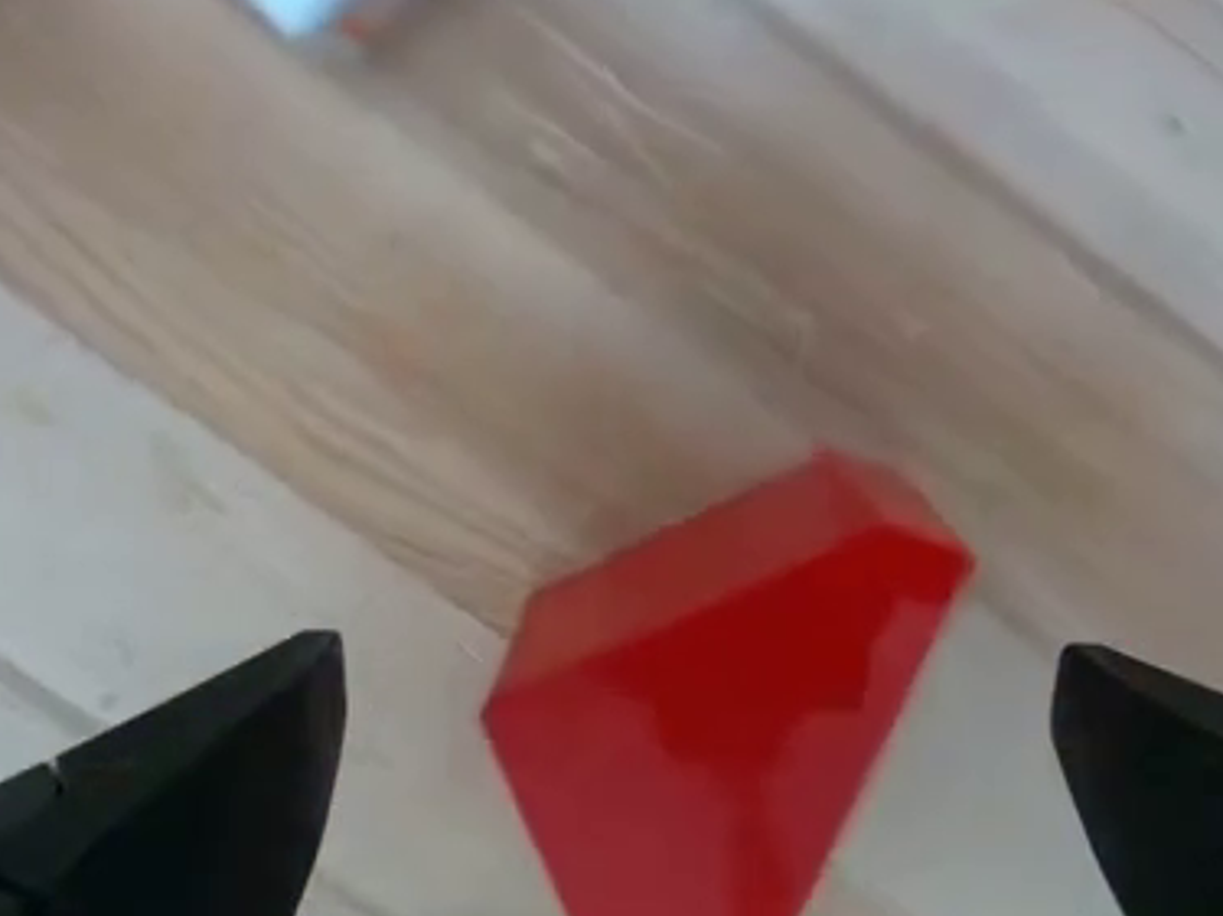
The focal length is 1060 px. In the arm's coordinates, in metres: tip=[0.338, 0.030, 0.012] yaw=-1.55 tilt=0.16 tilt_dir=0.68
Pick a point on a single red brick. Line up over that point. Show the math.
Single red brick: at (732, 718)
Where the gripper would land: (705, 678)
Offset right in the image ≈ 0.002 m
Offset up in the image ≈ 0.000 m
Image right, in the arm's axes = (cos(yaw), sin(yaw)) = (cos(-1.55), sin(-1.55)) = (0.021, -1.000)
Image up, in the arm's axes = (-sin(yaw), cos(yaw)) = (1.000, 0.021)
Move = offset right · image right + offset up · image up = 0.002 · (0.021, -1.000) + 0.000 · (1.000, 0.021) = (0.000, -0.002) m
New position = tip + move = (0.338, 0.030) + (0.000, -0.002) = (0.338, 0.028) m
Length of the move = √(0.000² + (-0.002)²) = 0.002 m
Already lined up (within 0.02 m)? 0.002 < 0.02, so yes
